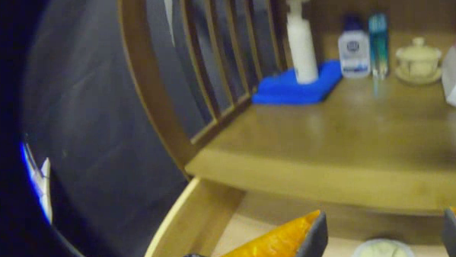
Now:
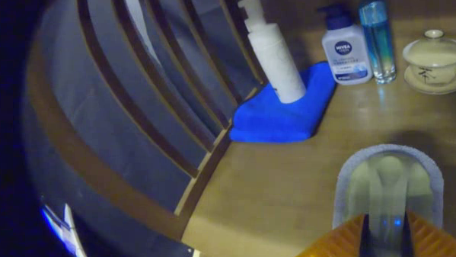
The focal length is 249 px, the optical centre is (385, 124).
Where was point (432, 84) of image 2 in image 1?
[414, 76]
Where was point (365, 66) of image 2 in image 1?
[366, 63]
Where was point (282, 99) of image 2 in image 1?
[299, 80]
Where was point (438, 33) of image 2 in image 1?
[421, 41]
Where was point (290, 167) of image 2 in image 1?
[300, 118]
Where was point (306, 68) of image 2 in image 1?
[321, 62]
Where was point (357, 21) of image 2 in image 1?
[365, 28]
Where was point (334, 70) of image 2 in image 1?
[343, 64]
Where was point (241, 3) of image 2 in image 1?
[288, 0]
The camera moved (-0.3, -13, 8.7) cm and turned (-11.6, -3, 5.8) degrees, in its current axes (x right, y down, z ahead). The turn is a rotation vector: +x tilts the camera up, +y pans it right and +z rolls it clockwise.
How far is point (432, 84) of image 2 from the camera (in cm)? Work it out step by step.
In image 1: (414, 76)
Lens distortion: too large to triangulate
Depth ~ 31.2 cm
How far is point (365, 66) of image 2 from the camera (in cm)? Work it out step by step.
In image 1: (366, 63)
Lens distortion: too large to triangulate
Depth ~ 35.2 cm
